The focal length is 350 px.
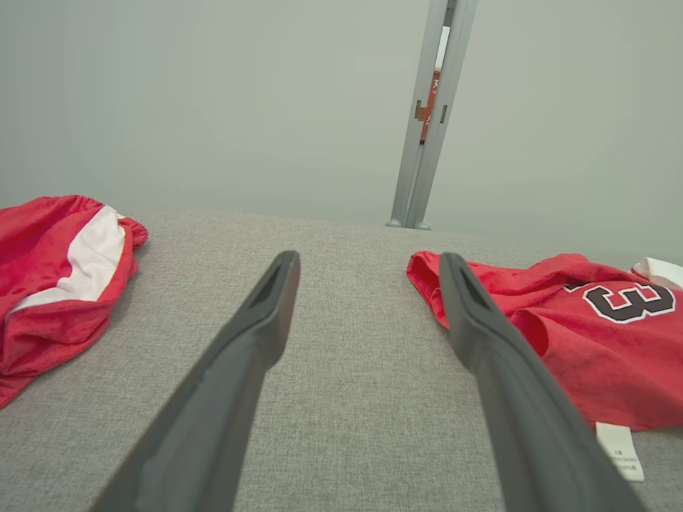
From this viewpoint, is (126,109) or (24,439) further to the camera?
(126,109)

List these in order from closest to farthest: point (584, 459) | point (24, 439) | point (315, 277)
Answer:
point (584, 459)
point (24, 439)
point (315, 277)

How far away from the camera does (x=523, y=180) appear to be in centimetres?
74.7

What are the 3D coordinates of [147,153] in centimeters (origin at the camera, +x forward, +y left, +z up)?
(71.0, 39.5, 21.0)

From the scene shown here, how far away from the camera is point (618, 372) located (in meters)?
0.206

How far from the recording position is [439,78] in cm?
64.9

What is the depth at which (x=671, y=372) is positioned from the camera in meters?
0.242

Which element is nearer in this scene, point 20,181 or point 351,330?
point 351,330

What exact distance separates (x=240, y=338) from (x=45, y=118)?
0.867 metres

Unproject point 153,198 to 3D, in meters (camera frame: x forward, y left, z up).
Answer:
(0.761, 0.407, 0.125)

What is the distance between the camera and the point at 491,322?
0.078 m

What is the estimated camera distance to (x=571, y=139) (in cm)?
70.2

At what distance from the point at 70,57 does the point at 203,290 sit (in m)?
0.624

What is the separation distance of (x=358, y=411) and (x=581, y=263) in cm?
24.7

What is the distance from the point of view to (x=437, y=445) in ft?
0.683

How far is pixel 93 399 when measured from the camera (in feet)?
0.705

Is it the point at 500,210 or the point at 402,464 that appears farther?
the point at 500,210

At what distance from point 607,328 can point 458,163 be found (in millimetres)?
529

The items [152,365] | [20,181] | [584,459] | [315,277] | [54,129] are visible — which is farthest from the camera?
[20,181]

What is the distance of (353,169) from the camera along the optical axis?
73.4cm

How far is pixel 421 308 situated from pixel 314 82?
0.519m

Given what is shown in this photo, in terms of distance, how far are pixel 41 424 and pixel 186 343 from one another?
88 millimetres

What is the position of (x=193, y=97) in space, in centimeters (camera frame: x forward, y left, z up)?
(65.8, 28.2, 30.2)
